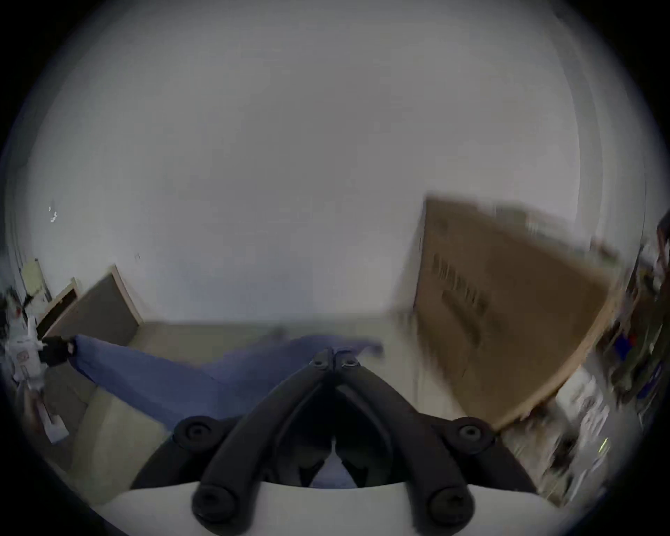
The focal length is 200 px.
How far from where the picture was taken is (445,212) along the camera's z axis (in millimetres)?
499

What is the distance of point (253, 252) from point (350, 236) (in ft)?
1.111

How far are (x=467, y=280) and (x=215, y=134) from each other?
83.2cm

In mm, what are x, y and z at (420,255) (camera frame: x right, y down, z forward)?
(316, -47, 687)

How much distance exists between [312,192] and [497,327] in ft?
1.961

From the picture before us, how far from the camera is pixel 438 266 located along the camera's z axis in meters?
0.573

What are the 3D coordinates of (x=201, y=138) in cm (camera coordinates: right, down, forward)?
(-42.7, -41.5, 44.6)

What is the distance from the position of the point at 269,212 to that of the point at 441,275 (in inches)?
22.57

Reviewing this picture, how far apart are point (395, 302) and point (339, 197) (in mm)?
478

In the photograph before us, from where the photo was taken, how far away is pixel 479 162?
0.514 meters

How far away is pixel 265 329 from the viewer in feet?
2.359

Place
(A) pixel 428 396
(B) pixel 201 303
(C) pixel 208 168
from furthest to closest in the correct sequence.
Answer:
(B) pixel 201 303 → (C) pixel 208 168 → (A) pixel 428 396

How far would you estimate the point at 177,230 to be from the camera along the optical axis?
0.584 m

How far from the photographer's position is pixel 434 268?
0.605 metres

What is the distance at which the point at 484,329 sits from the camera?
0.354 m

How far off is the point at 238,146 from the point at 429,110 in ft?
1.957

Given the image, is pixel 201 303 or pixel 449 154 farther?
pixel 201 303

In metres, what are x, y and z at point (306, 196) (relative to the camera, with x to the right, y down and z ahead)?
(-0.085, -0.218, 0.571)

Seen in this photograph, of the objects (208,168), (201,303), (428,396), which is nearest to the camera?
(428,396)

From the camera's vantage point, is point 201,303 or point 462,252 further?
point 201,303

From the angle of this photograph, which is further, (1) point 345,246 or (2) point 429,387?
(1) point 345,246

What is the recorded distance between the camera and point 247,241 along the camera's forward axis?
0.629 metres

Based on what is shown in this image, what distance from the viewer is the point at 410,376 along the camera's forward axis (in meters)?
0.489
